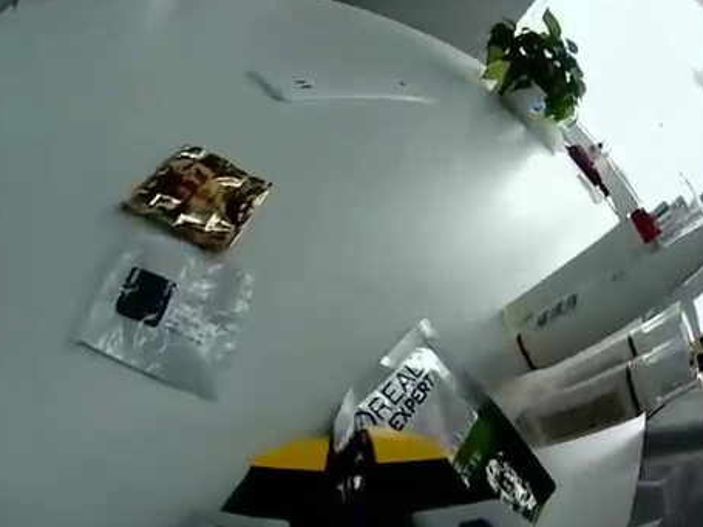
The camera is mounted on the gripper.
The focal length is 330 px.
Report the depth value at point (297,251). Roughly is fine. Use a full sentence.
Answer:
Seen from the camera, point (297,251) lies at a depth of 17 cm.
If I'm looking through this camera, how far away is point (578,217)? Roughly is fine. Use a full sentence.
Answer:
The distance from the camera to point (578,217) is 54 cm.
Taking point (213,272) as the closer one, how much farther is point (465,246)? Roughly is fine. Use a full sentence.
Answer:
Relative to the camera, point (465,246) is deeper than point (213,272) by 11 cm.
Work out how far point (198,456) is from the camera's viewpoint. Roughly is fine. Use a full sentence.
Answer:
Along the camera's viewing axis, point (198,456) is 9 cm out.
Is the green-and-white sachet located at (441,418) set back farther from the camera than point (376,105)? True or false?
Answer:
False
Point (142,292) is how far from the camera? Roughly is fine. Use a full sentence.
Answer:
Point (142,292) is at a depth of 12 cm.
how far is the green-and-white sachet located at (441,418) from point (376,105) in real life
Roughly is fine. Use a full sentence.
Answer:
distance from point (376,105) to the green-and-white sachet located at (441,418) is roughly 30 cm
